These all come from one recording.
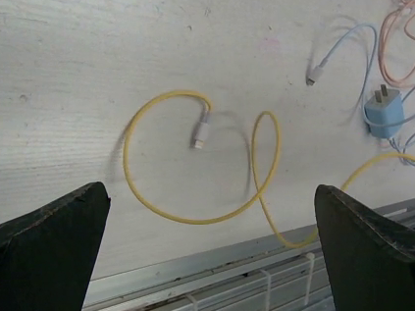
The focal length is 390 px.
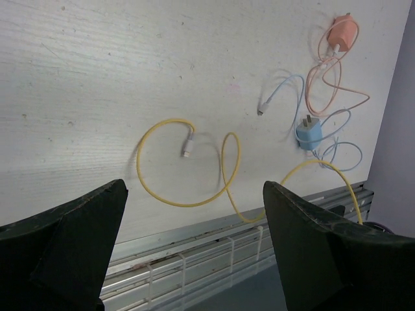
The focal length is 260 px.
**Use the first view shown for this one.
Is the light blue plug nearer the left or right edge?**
Right

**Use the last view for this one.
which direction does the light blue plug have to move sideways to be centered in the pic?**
Left

